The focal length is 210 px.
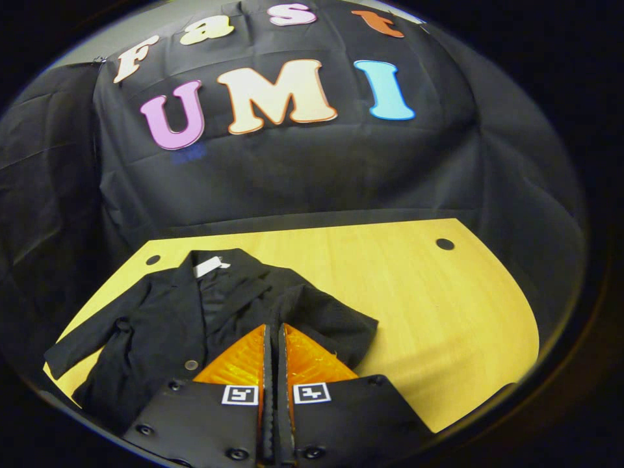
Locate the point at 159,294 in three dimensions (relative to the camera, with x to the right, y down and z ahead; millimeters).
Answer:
(-348, 153, 384)

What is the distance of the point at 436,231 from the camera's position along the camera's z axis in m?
0.556

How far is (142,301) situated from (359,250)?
1.773ft

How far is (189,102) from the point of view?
543 mm

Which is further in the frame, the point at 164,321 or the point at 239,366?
the point at 164,321

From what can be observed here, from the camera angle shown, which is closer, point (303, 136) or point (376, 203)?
point (303, 136)

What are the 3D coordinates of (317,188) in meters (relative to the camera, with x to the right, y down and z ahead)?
(0.024, -0.185, 0.746)

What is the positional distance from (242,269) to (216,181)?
0.459 m

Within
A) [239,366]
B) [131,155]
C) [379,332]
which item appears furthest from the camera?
[131,155]

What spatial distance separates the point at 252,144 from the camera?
25.84 inches

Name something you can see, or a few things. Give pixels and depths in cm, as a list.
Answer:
- white label [210, 266]: 48.4 cm
- black jacket [156, 318]: 30.9 cm
- wooden table [423, 305]: 32.9 cm

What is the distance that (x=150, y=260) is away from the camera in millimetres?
525

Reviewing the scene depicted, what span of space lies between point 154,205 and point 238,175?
1.414 feet

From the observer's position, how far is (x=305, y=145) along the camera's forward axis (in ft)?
2.172

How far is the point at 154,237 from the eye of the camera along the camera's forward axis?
832mm

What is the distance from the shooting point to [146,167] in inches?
25.77

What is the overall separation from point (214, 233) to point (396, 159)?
0.777 metres

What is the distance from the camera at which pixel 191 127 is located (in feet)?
1.969
